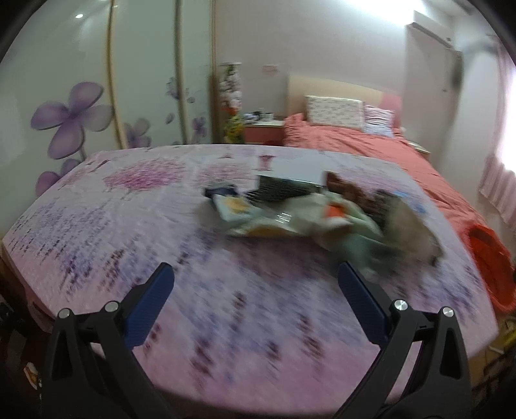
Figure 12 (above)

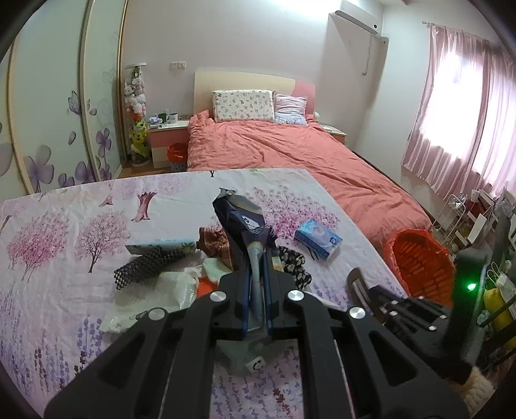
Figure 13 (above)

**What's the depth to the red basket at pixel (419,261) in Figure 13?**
Around 0.414 m.

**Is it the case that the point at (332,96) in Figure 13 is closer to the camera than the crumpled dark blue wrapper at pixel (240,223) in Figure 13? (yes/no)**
No.

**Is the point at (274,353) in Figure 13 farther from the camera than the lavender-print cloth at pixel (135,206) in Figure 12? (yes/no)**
No.

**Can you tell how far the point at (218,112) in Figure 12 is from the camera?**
Around 2.108 m.

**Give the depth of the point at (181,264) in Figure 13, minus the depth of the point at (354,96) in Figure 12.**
-1.553 m.

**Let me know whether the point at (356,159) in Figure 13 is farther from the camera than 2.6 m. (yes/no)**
No.

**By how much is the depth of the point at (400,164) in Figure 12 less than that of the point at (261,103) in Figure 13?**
0.670 m.

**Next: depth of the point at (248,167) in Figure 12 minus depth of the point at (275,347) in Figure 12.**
Around 0.293 m.

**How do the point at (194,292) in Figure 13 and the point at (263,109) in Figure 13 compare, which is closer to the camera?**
The point at (194,292) in Figure 13.

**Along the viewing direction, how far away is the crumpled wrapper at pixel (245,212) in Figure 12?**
Around 0.264 m.

